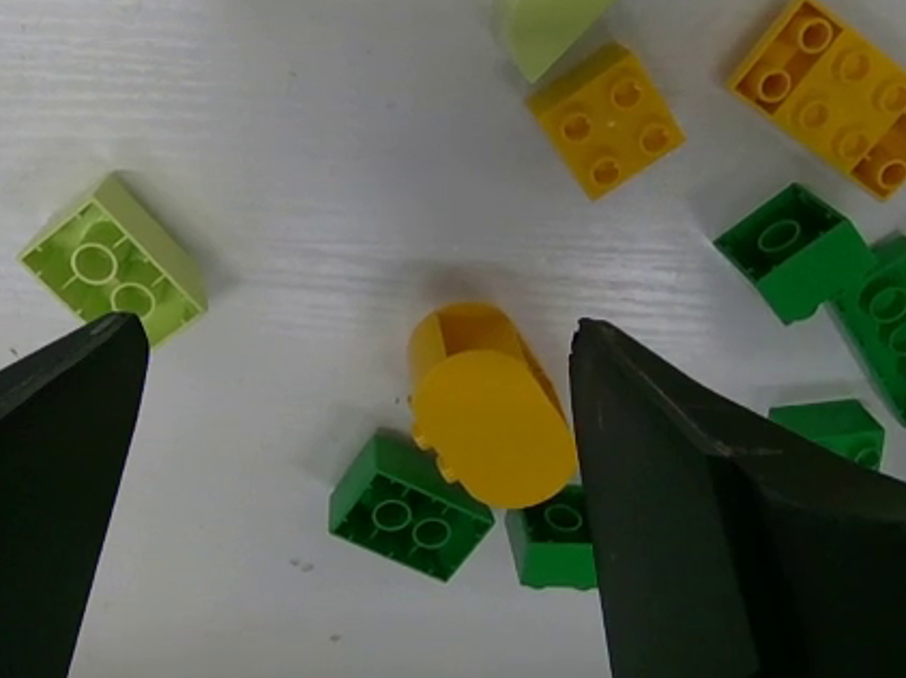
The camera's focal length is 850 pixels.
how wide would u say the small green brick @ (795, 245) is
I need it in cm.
roughly 3.1 cm
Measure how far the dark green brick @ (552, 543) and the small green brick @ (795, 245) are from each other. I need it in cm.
roughly 12.3 cm
